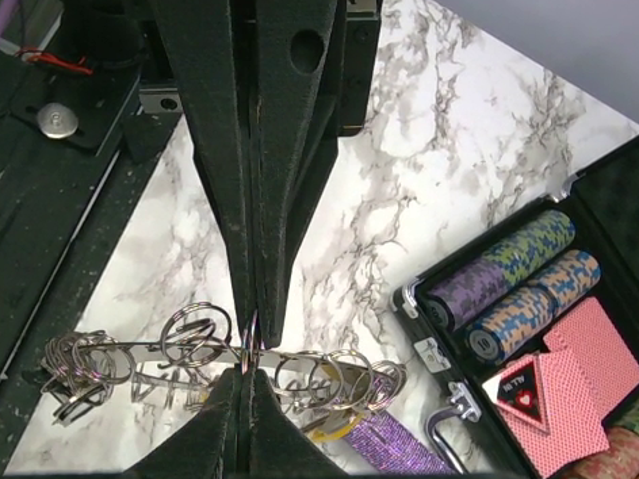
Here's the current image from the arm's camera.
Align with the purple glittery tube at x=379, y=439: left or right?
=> Right.
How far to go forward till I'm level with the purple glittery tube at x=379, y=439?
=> 9.3cm.
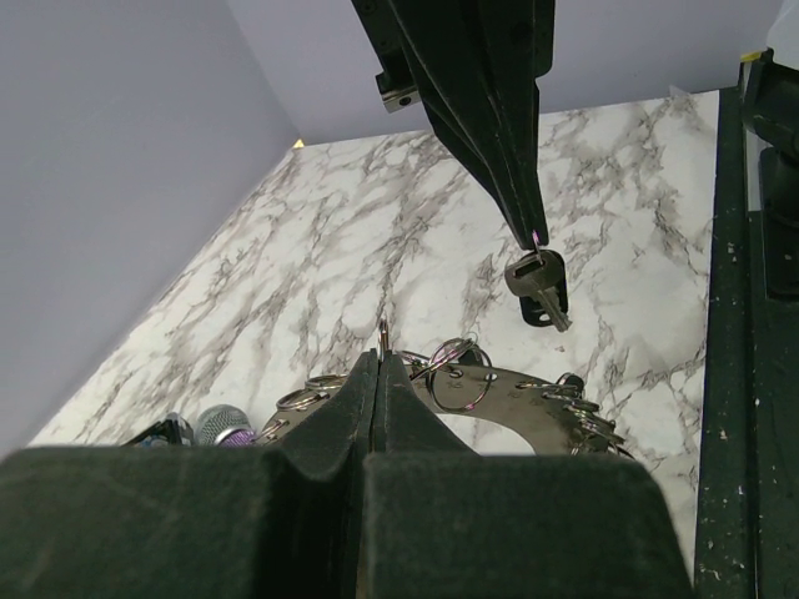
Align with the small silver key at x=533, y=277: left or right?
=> Right.
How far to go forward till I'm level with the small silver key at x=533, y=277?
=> 6.6cm.
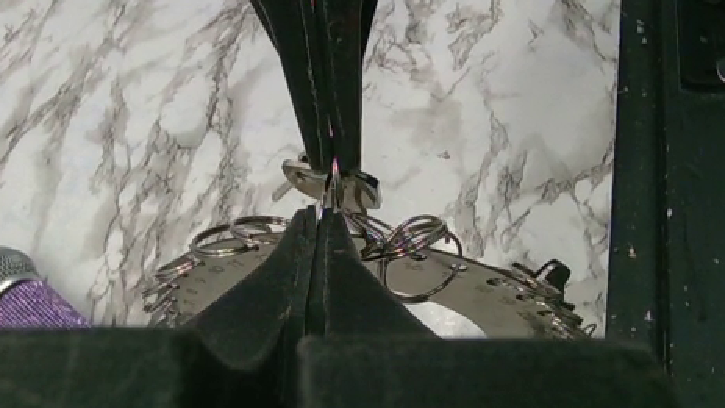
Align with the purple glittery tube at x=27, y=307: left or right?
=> Left.
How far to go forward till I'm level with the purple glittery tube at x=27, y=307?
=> 8.8cm.
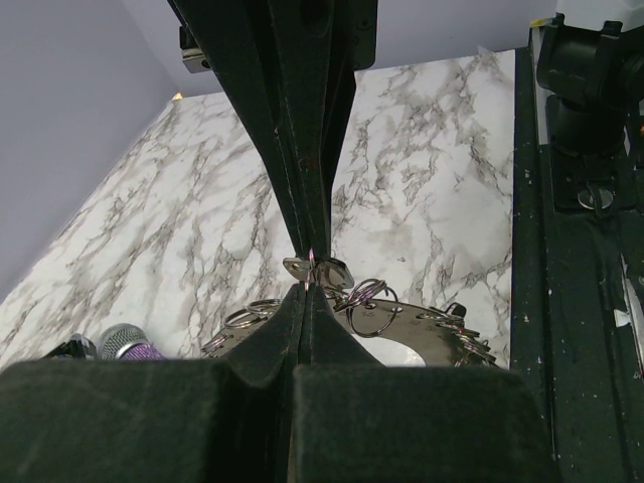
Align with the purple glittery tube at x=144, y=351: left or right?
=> Left.
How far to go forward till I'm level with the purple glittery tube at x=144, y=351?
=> 9.4cm.
